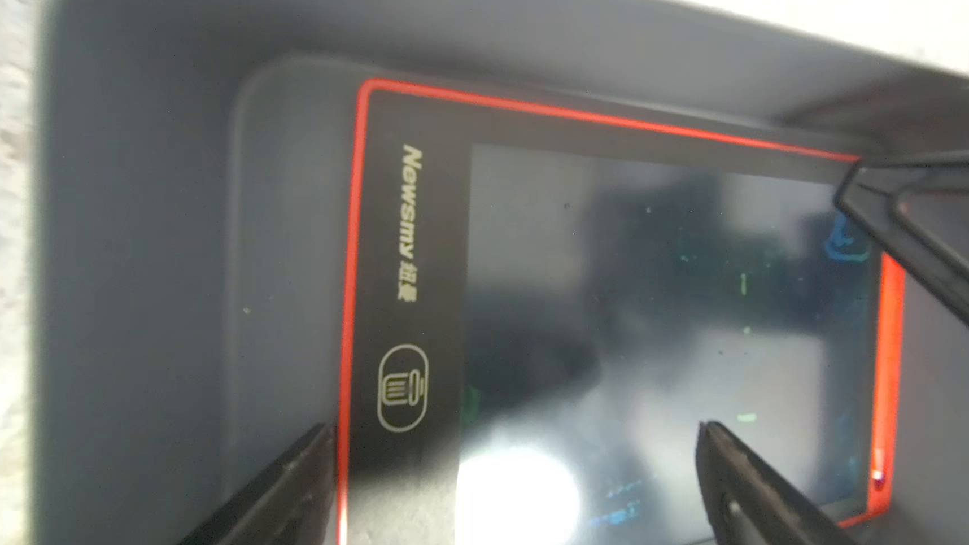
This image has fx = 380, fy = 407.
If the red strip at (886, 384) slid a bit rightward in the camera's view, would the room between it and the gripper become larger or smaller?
larger
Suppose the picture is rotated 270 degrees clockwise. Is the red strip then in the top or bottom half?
top
